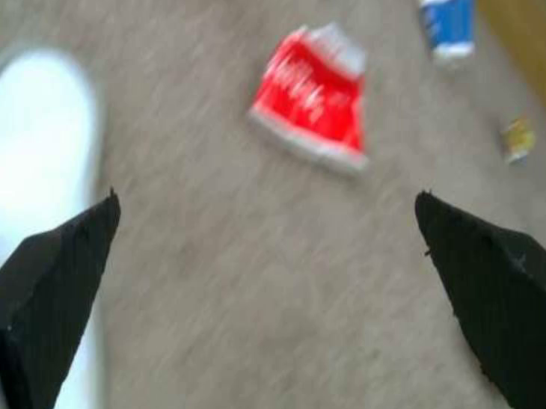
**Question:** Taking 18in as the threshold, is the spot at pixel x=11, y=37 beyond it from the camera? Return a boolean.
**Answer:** False

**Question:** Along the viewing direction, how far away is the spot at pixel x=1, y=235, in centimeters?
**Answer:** ~21.6cm.

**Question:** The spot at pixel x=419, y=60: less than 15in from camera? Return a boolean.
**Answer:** False

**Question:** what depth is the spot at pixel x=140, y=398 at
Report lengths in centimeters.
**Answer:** ~25.3cm.

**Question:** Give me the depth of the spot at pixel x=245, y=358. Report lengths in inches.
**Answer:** ~12.1in.

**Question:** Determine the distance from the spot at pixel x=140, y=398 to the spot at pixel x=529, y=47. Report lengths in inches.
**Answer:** ~42.2in.

